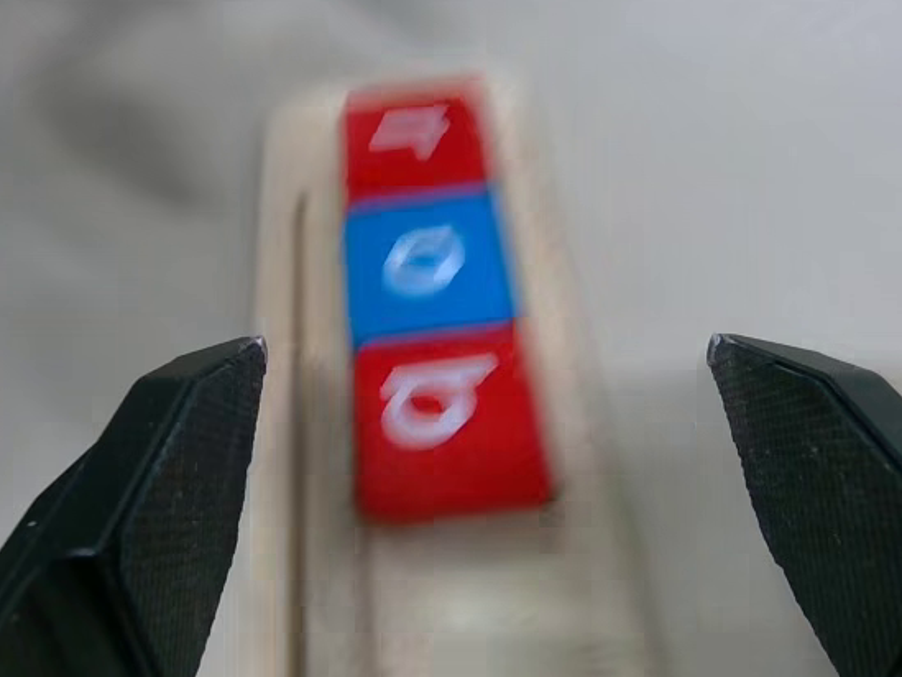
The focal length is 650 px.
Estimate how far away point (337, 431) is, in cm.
11.5
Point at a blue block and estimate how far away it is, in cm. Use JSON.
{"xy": [424, 258], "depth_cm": 12.6}
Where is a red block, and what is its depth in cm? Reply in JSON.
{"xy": [446, 421], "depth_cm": 10.9}
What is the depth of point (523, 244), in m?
0.137
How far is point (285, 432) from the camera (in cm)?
11.8
